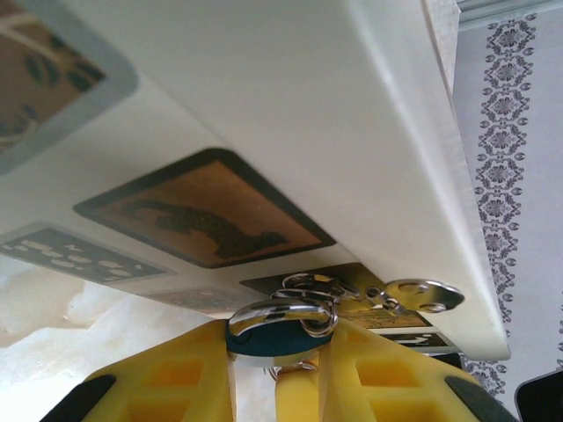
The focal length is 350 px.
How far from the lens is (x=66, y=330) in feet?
0.427

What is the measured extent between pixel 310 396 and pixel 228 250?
69mm

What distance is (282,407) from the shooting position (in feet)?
0.366

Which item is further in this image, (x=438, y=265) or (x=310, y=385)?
(x=310, y=385)

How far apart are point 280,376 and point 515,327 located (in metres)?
0.610

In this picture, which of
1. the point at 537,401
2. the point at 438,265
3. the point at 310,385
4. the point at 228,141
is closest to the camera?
the point at 228,141

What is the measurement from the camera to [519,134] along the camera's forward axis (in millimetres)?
582

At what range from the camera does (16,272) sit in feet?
0.382

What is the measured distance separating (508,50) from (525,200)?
10.46 inches

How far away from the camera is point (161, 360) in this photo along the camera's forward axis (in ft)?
0.232

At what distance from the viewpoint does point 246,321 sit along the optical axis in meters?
0.075

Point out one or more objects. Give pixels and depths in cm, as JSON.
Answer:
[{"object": "blue padlock", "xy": [268, 341], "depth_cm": 7.9}, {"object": "latch", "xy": [413, 294], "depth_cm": 7.1}]

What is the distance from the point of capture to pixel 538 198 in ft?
1.834

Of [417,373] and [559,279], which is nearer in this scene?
[417,373]

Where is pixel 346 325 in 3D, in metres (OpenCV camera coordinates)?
(0.017, 0.028, 0.085)

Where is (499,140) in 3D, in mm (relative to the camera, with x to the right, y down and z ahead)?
(391, -129, 599)

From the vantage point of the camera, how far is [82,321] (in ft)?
0.442

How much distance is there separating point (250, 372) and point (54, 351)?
4.75 inches
